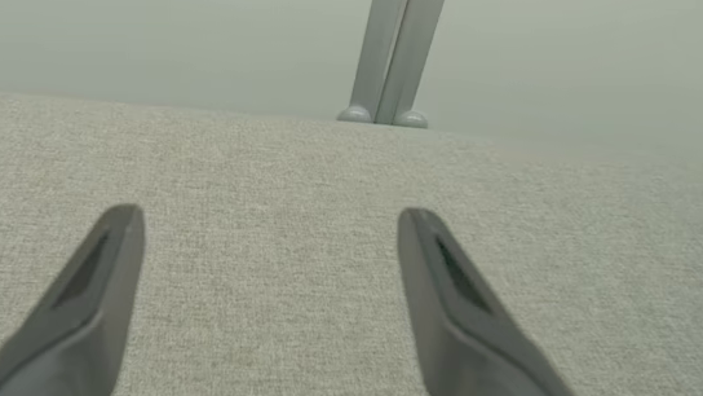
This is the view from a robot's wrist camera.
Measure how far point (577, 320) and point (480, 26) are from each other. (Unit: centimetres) 48.3 centimetres
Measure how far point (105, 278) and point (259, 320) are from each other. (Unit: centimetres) 16.4 centimetres
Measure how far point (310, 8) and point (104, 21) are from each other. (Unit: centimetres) 21.6 centimetres
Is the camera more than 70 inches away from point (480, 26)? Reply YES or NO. NO
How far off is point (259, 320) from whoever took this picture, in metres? 0.241 metres
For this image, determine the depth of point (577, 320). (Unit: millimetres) 281 millimetres
